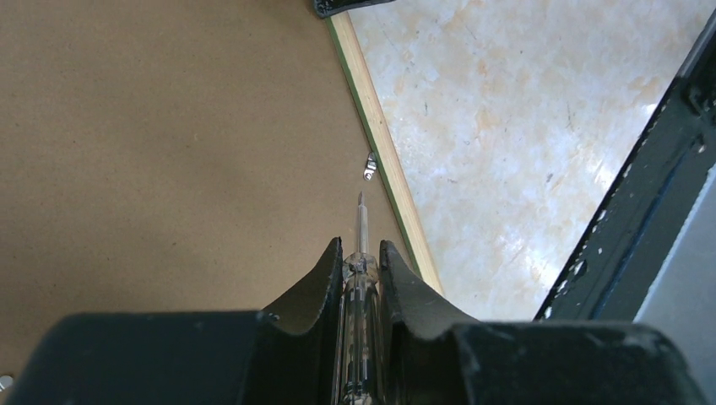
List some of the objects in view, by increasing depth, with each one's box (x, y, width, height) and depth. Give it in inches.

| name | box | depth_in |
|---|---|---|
| brown wooden board | [0, 0, 405, 375] | 9.7 |
| black plastic part | [535, 24, 181, 297] | 16.2 |

